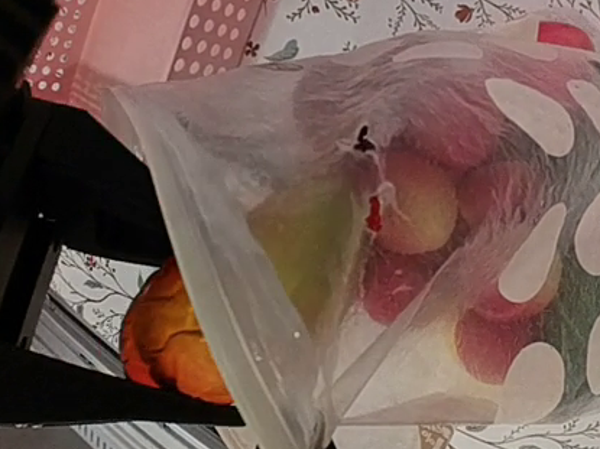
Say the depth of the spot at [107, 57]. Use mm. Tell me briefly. In this image, the depth of the spot at [107, 57] is roughly 417 millimetres.
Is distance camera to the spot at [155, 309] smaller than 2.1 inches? No.
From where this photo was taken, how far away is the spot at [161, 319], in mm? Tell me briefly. The camera is separated from the spot at [161, 319] by 128 millimetres.
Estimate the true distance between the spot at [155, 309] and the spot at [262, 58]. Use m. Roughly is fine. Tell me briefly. The estimated distance from the spot at [262, 58] to the spot at [155, 309] is 0.26 metres.
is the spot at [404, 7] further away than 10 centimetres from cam Yes.
